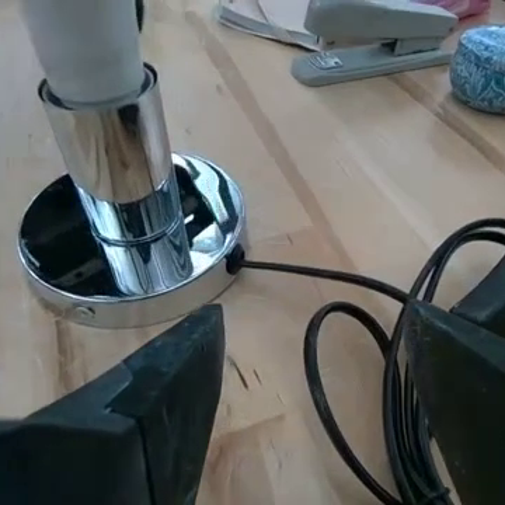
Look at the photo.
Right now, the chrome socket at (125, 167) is 10 centimetres from the gripper tips.
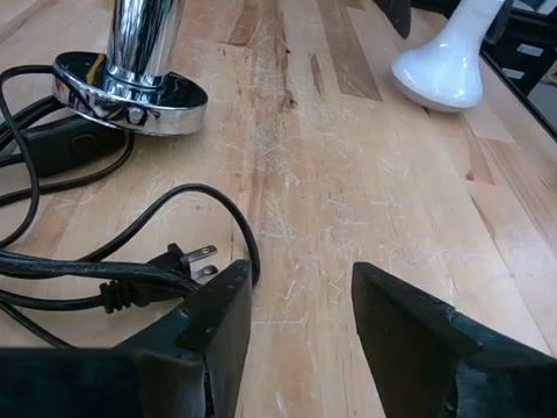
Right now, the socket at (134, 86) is 18 centimetres from the gripper tips.
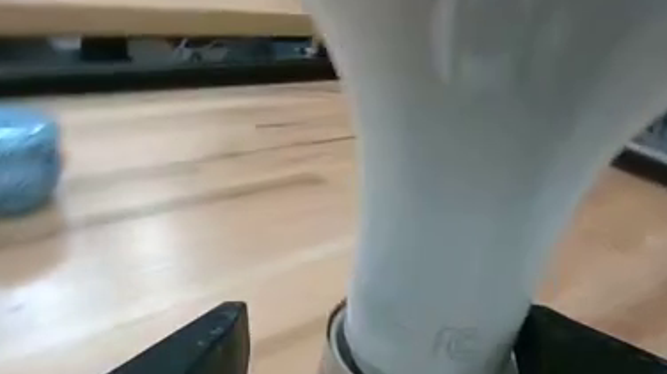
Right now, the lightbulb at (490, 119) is 5 centimetres from the gripper tips.
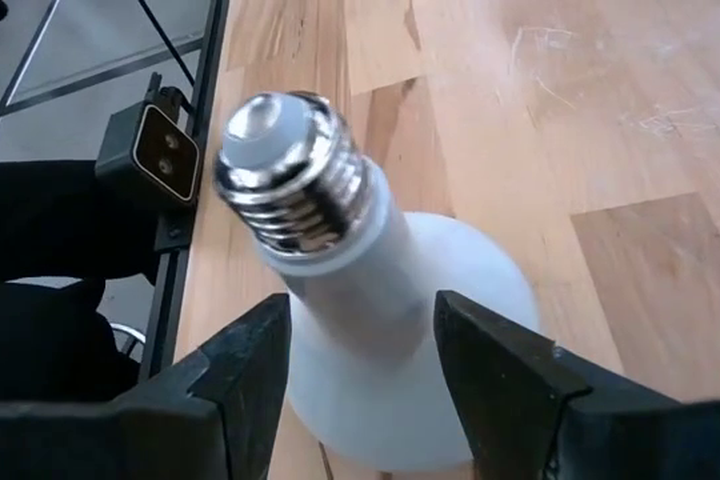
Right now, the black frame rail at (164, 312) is 15 centimetres from the gripper tips.
